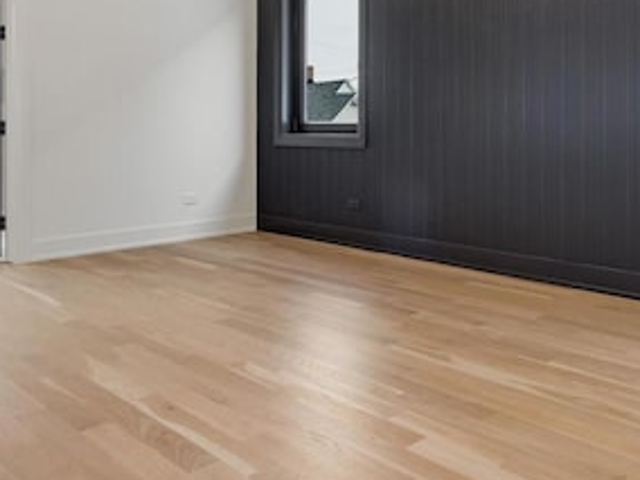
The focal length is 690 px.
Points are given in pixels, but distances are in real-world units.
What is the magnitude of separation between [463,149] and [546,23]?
39.6 inches

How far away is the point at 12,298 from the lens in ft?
13.1

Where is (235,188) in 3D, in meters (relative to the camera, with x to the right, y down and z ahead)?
(-0.74, -0.49, 6.22)

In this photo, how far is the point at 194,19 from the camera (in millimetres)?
5675

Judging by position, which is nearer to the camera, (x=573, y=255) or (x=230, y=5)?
(x=573, y=255)

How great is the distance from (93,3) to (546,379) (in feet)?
13.9

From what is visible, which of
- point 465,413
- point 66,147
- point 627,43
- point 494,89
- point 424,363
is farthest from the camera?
point 66,147

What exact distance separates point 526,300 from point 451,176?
1.18 m

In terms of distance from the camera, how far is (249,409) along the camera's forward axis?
2410mm

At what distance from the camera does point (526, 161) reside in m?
4.16

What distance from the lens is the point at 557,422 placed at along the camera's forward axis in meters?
2.23

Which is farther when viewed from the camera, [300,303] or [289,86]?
[289,86]

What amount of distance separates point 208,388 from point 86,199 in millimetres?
3120

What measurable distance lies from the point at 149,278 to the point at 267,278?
72 cm

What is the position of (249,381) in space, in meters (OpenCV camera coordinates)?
(-0.25, 0.50, 2.65)

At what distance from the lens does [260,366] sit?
2.82 m

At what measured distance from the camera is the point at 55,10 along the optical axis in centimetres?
492

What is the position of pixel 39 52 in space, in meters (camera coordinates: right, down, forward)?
(-1.98, -1.35, 4.90)

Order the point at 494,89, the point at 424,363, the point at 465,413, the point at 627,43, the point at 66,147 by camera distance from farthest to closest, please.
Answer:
the point at 66,147
the point at 494,89
the point at 627,43
the point at 424,363
the point at 465,413

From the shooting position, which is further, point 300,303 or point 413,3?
point 413,3

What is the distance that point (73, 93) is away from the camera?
510 cm

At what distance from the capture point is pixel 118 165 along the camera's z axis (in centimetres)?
542

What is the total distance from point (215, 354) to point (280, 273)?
159cm
